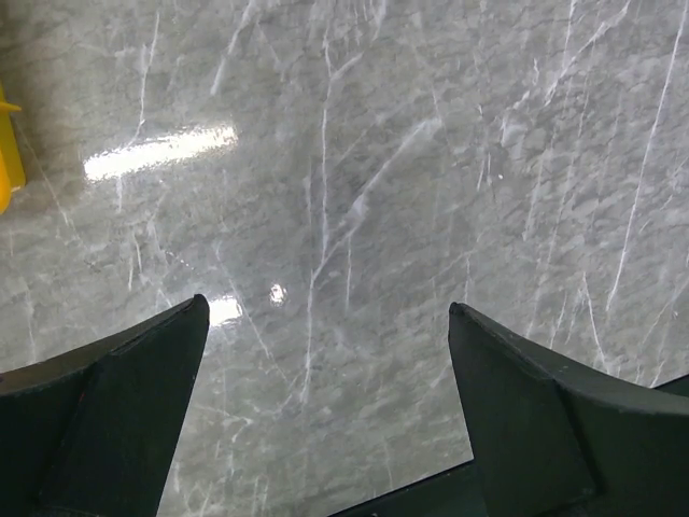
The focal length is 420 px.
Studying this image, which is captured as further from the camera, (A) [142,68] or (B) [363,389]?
(B) [363,389]

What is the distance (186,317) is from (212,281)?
0.188 metres

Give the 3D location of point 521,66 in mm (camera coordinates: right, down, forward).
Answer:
(140, -152, 327)

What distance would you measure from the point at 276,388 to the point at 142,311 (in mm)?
118

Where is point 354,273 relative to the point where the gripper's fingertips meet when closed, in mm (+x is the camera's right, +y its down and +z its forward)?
(15, -8, 184)

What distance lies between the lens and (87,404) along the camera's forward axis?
81 mm

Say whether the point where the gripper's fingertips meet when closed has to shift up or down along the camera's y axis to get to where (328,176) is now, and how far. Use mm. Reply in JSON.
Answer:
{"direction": "up", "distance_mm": 81}

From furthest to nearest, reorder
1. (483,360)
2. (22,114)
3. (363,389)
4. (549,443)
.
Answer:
(363,389) > (22,114) > (483,360) > (549,443)

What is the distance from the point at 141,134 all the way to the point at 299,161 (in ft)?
0.353

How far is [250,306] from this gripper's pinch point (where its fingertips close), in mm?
184

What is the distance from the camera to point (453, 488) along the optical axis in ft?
1.280

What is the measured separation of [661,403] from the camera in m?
0.065

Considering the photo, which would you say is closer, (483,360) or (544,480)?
(544,480)

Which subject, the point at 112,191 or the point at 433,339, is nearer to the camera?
the point at 112,191

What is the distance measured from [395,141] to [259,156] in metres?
0.102

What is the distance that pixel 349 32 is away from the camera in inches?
11.62

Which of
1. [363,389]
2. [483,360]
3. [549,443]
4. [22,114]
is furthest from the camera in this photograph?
[363,389]

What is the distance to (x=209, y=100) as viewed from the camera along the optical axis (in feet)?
0.936

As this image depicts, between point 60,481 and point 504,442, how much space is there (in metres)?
0.091

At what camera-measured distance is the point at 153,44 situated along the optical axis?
271mm

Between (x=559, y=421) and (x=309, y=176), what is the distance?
0.261 meters

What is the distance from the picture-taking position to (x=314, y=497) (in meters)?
0.370

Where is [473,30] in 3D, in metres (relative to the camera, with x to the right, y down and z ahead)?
(0.098, -0.173, 0.313)

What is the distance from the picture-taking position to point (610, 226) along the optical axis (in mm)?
375

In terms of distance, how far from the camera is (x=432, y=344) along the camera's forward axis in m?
0.362

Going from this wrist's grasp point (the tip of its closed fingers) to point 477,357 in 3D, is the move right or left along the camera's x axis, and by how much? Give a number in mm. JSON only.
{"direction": "right", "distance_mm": 44}

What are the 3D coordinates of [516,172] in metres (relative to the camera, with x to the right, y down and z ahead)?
(0.142, -0.072, 0.344)
